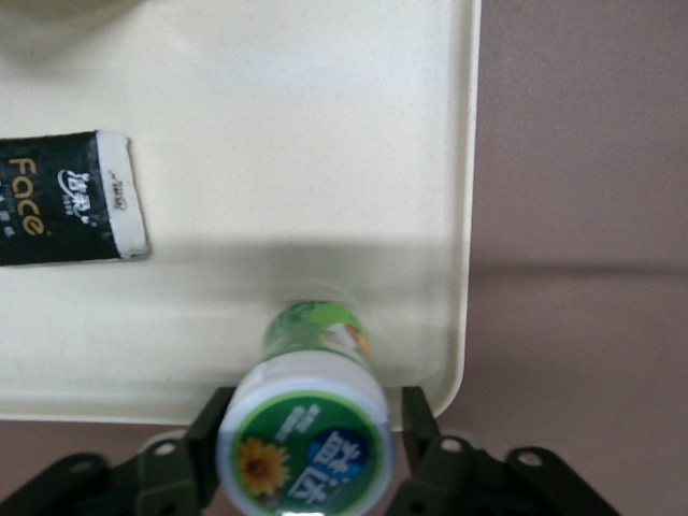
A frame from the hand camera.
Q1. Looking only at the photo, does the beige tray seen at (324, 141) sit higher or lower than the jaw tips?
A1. Higher.

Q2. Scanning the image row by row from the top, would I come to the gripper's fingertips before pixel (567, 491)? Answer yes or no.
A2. Yes.

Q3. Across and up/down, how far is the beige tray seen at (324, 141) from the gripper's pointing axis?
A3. Left 0.1 cm and up 10.1 cm.

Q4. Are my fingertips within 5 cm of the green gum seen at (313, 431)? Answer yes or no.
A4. Yes.

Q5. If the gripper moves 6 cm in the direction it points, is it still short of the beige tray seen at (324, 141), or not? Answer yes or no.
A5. No.

